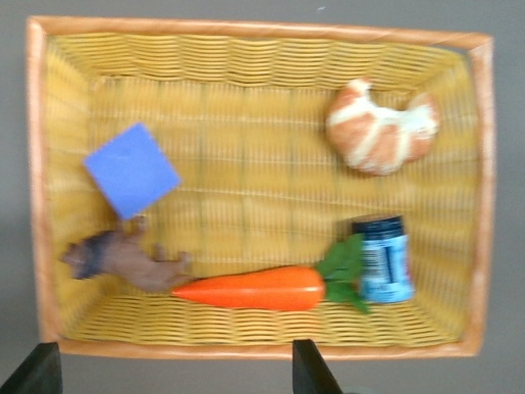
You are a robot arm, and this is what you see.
Q1. How much should the hand move in the plane at right angles to the fingers to point right at the yellow basket at (x=258, y=33)? [millimeters] Just the number. Count left and down as positive.
A1. [-58, -180]

Q2. Please report the distance between the lens and the yellow basket at (x=258, y=33). [millimeters] Just the number.
A2. 326

